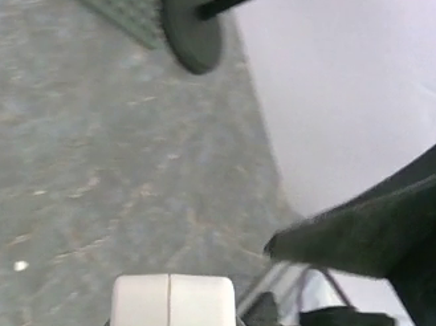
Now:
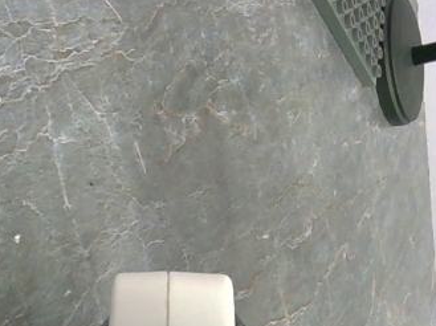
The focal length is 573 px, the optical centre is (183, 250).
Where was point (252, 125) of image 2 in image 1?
[9, 110]
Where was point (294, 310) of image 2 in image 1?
[88, 244]
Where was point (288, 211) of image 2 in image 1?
[65, 169]
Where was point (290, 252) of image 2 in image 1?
[75, 200]
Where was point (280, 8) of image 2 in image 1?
[27, 11]
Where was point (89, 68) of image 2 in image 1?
out of view
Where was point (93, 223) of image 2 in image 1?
out of view
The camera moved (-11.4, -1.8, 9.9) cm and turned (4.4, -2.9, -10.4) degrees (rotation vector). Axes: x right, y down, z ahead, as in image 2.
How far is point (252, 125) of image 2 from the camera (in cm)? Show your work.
Match in image 1: (9, 110)
Lens distortion: small
With the camera's turn undone = (9, 110) rotated by (-4.4, 2.9, 10.4) degrees = (66, 132)
Shift in x = 66 − 252 = -186 px
Pixels from centre = 66 − 183 = -117 px
Depth = (focal length × move right − pixels from centre × move ahead) ÷ shift = (573 × (-11.4) − (-117) × 9.9) ÷ (-186) = (-6532.2 − (-1158.3)) ÷ (-186) = -5373.9 ÷ (-186) = 28.9 cm
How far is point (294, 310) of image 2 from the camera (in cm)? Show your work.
Match in image 1: (88, 244)
Lens distortion: small
With the camera's turn undone = (88, 244) rotated by (-4.4, 2.9, 10.4) degrees = (116, 273)
Shift in x = 116 − 294 = -178 px
Pixels from centre = 116 − 183 = -67 px
Depth = (focal length × move right − pixels from centre × move ahead) ÷ shift = (573 × (-11.4) − (-67) × 9.9) ÷ (-178) = (-6532.2 − (-663.3)) ÷ (-178) = -5868.9 ÷ (-178) = 33.0 cm
